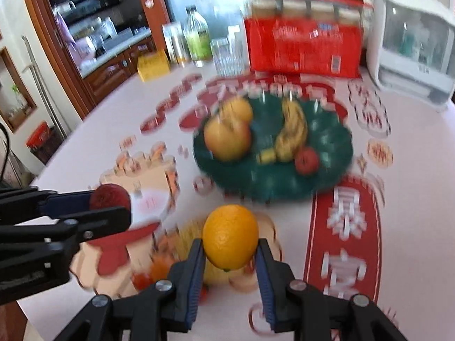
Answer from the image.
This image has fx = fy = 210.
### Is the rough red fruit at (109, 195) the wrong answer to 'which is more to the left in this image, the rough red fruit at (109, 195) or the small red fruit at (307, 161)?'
no

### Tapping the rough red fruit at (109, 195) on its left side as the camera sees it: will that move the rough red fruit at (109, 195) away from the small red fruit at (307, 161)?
no

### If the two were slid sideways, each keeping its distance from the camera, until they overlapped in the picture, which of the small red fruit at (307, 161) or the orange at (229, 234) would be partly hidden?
the small red fruit

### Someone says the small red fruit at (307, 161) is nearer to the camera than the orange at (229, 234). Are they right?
no

